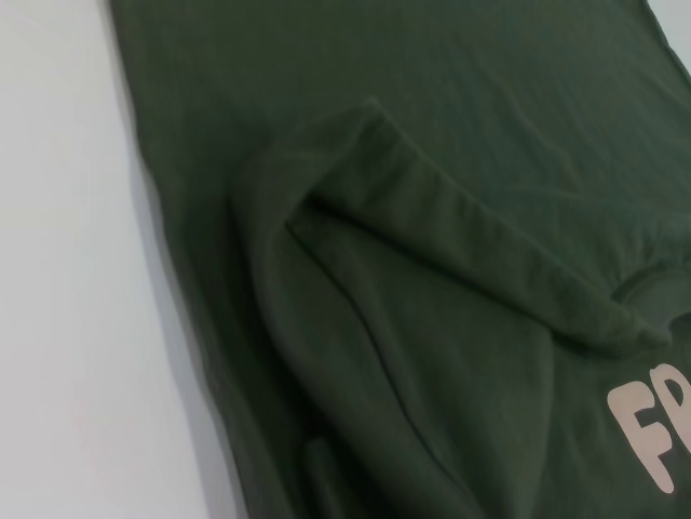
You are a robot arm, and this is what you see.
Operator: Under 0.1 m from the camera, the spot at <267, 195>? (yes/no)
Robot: No.
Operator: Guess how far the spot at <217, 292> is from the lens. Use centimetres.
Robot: 21.1 cm.
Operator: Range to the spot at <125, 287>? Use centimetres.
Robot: 20.0 cm.
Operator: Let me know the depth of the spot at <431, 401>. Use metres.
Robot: 0.228 m.
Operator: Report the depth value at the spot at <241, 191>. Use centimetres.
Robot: 23.2 cm.
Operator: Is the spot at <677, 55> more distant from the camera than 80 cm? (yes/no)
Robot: No.
